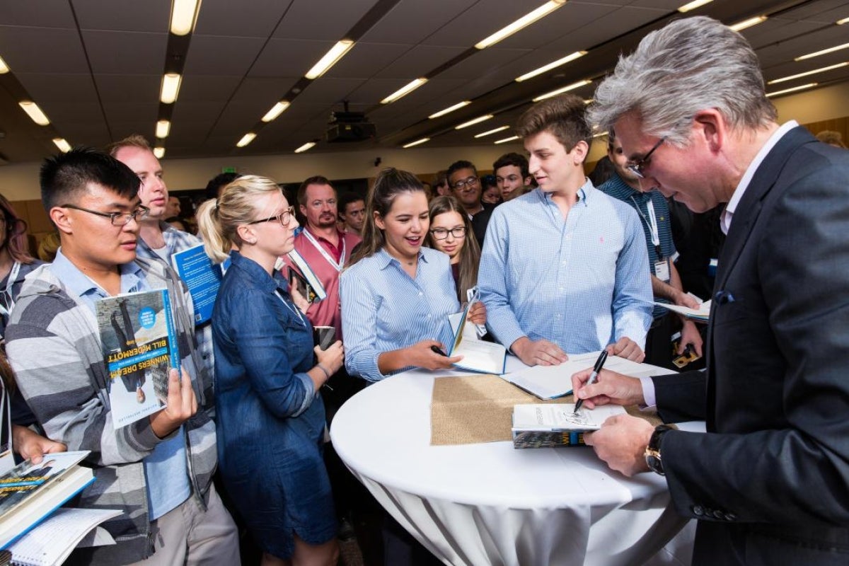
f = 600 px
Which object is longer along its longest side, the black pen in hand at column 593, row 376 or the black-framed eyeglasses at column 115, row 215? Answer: The black-framed eyeglasses
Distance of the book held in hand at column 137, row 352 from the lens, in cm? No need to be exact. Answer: 102 cm
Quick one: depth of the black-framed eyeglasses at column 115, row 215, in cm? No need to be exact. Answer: 121 cm
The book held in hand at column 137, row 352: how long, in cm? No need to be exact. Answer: 22 cm
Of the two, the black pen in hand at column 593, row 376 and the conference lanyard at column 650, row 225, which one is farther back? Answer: The conference lanyard
